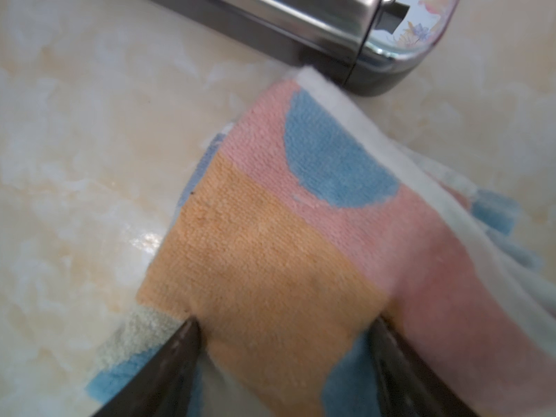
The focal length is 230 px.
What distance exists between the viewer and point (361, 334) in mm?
87

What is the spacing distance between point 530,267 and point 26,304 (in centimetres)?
21.9

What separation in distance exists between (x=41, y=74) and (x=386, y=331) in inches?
6.79

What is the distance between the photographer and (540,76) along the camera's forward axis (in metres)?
0.093

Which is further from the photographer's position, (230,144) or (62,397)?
(62,397)

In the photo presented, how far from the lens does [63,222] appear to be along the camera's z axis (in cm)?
10.8

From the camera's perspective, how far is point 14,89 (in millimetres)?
105

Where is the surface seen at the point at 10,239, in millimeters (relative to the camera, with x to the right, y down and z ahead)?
(-122, 13, 110)

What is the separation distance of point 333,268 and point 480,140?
8.3 cm

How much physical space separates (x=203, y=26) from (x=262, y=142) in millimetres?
64

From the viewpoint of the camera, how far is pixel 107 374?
93mm

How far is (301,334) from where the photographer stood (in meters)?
0.086

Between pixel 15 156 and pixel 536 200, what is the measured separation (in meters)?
0.230

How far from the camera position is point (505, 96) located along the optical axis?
9.4 centimetres

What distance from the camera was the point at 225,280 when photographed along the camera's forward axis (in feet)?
0.272

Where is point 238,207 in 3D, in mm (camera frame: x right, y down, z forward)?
(-13, 0, 80)

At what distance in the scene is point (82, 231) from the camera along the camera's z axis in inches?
4.26

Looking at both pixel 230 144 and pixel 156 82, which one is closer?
pixel 230 144

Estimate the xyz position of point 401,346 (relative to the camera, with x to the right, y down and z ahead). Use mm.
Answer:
(39, 41, 74)

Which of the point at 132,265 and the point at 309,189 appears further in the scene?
the point at 132,265

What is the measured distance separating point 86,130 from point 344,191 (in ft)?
0.375
